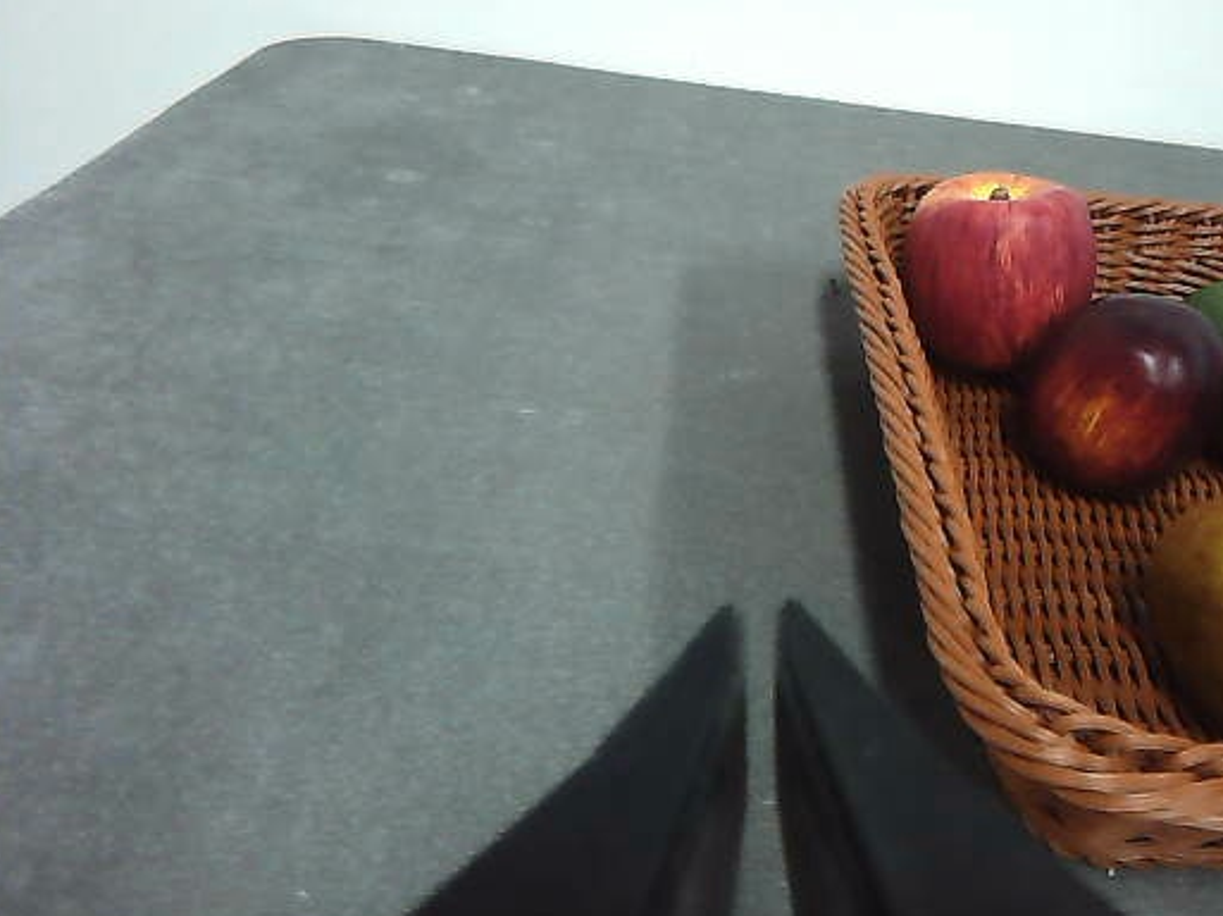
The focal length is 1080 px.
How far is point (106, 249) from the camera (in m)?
0.426
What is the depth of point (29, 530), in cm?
29.1
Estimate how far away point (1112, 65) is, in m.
0.713
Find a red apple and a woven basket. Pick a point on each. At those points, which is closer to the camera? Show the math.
Red apple: pixel (1000, 256), depth ≈ 36.7 cm
Woven basket: pixel (1026, 566), depth ≈ 31.6 cm
Compare the depths: 31.6 < 36.7
Closer to the camera: woven basket
